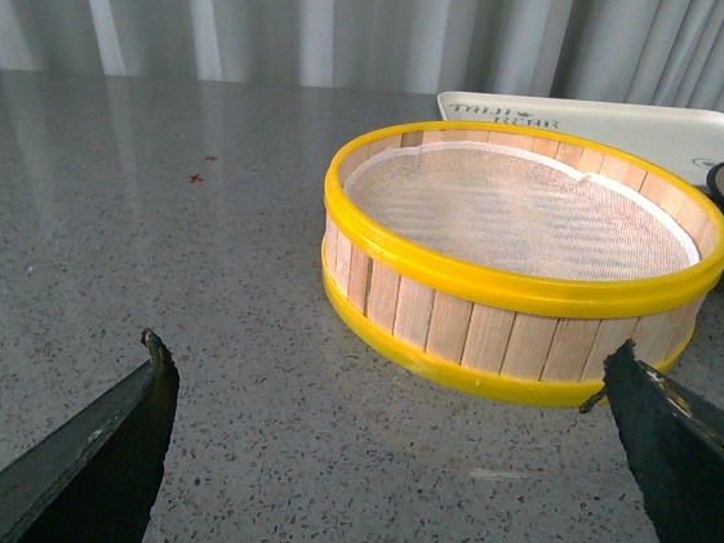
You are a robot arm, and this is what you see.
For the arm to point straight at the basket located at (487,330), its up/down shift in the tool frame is 68 millimeters down.
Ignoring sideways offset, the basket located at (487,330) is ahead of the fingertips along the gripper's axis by 100 millimeters.
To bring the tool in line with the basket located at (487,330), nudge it right.
